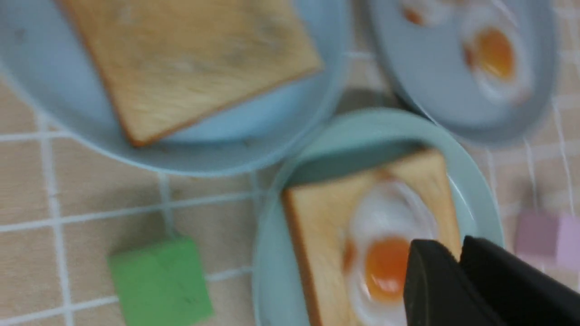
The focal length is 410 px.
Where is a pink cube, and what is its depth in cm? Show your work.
Location: (548, 232)
Edge pixels: (546, 263), (552, 214)
Size in the image = √((552 − 546)² + (263 − 214)²) = 49 px
True size ≈ 3.7 cm
Distance = focal length × true size / size in the image = 410 × 3.7 / 49 = 31.0 cm
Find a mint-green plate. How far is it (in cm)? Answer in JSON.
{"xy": [369, 136], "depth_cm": 26.4}
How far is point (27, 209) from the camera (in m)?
0.181
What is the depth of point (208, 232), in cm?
21.7
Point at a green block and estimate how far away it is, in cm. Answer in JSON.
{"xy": [157, 272], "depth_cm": 17.2}
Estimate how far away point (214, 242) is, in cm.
21.7
